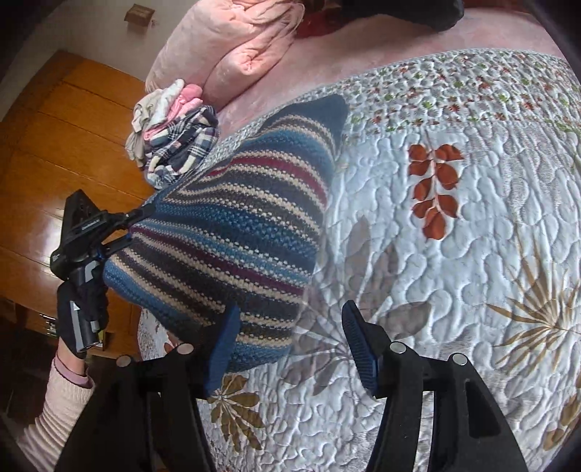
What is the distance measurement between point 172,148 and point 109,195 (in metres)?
1.397

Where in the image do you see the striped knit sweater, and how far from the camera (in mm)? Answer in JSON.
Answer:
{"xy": [232, 232], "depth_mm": 154}

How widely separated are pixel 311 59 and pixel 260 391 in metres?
0.656

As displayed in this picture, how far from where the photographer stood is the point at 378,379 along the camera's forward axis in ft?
0.211

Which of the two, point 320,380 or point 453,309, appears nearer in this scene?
point 453,309

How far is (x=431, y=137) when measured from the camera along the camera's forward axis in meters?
0.164

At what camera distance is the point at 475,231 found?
126 mm

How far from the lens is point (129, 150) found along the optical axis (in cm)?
59.9

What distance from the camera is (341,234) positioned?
219 mm

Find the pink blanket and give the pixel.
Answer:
[238,51]

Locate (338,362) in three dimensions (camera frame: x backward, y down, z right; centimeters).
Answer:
(-17.8, 10.3, 4.3)

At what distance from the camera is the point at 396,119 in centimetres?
19.9

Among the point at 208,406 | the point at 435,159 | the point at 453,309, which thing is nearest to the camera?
the point at 453,309

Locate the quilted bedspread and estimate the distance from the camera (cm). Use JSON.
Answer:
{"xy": [472, 254], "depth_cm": 12.5}

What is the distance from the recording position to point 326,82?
0.319 m

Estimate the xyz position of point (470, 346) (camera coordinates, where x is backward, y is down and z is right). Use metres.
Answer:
(-0.107, 0.070, 0.127)

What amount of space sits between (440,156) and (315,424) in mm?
278

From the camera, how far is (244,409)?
0.758 feet

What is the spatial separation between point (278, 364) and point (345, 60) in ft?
1.671

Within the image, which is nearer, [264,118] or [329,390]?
[329,390]
